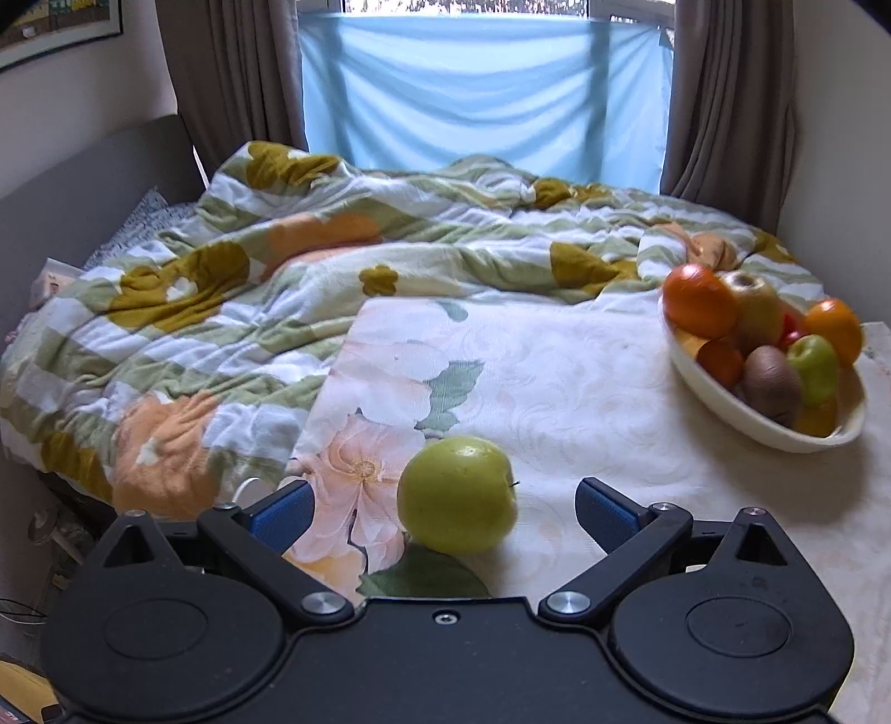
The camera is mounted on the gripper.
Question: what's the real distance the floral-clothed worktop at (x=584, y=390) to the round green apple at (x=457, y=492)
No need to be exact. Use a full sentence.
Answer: The 3D distance between the floral-clothed worktop at (x=584, y=390) and the round green apple at (x=457, y=492) comes to 14 centimetres.

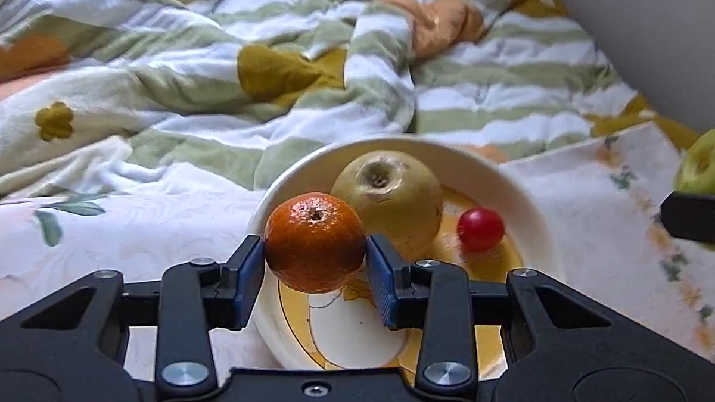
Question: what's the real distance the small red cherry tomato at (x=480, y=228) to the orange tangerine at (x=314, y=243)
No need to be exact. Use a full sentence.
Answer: The 3D distance between the small red cherry tomato at (x=480, y=228) and the orange tangerine at (x=314, y=243) comes to 17 centimetres.

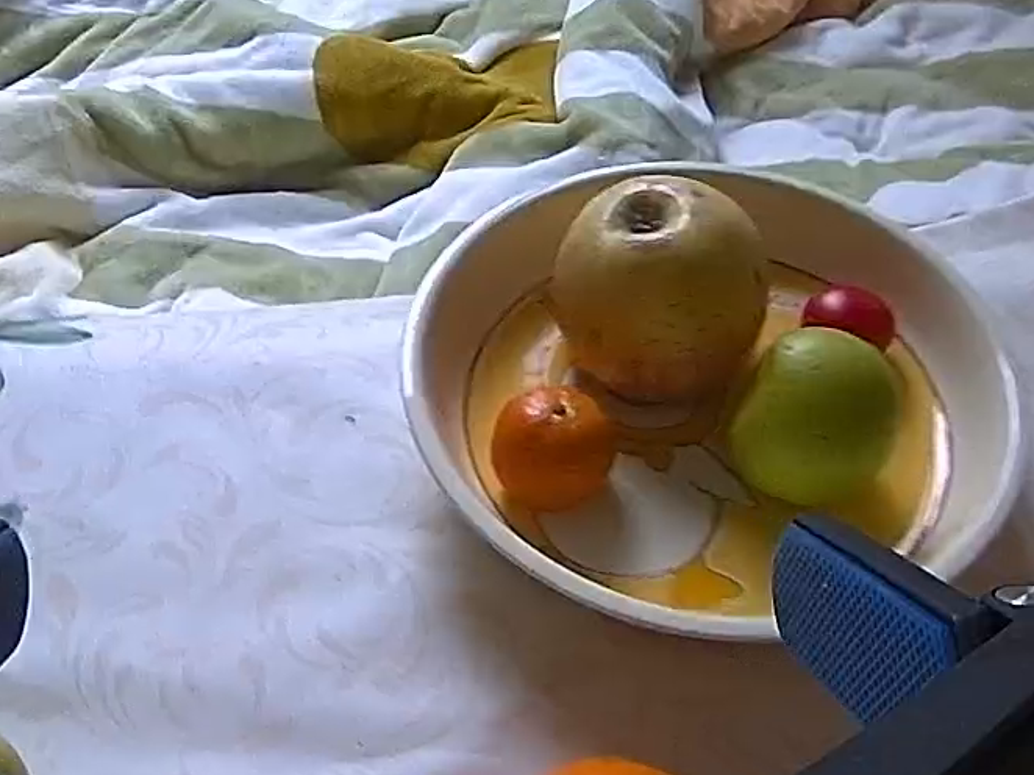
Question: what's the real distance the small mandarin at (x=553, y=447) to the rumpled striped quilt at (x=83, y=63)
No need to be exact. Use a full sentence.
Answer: The 3D distance between the small mandarin at (x=553, y=447) and the rumpled striped quilt at (x=83, y=63) comes to 63 centimetres.

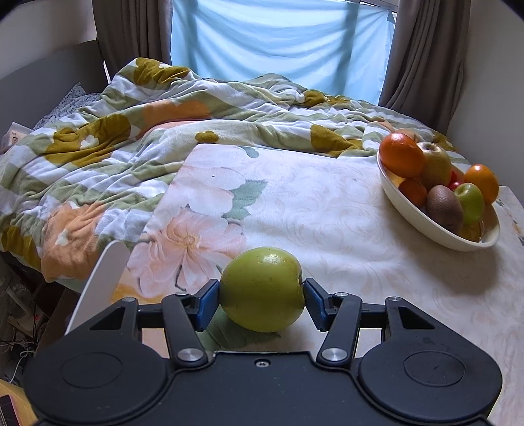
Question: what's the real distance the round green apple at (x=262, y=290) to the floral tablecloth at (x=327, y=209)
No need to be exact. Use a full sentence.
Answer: The 3D distance between the round green apple at (x=262, y=290) and the floral tablecloth at (x=327, y=209) comes to 14 centimetres.

